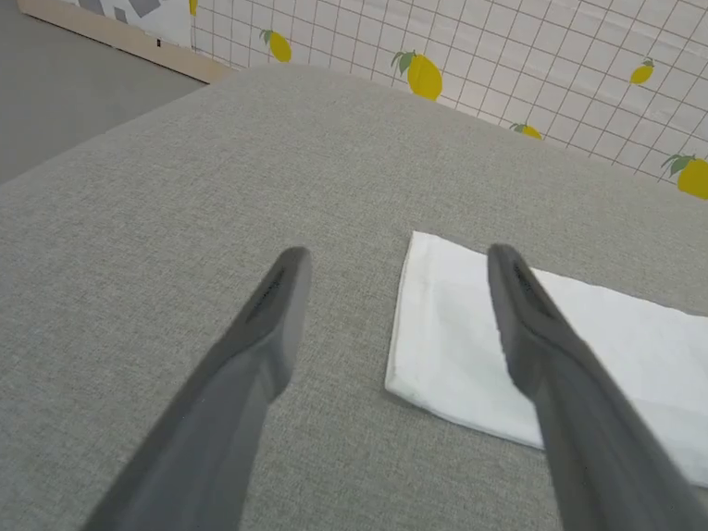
1. Identify the one closer to the camera: the surface at column 659, row 195 or the surface at column 298, row 425.
The surface at column 298, row 425
2. Identify the one closer to the camera: the surface at column 645, row 213 or the surface at column 650, row 176.
The surface at column 645, row 213
3. Identify the one closer to the camera: the surface at column 503, row 215 or the surface at column 636, row 433.
The surface at column 636, row 433
4. Between the surface at column 298, row 425 and the surface at column 636, row 433, how far is it?
14.2 centimeters
5. Tell me how far into the scene the surface at column 580, row 133 sits, measured from the camera.
86.1 centimeters
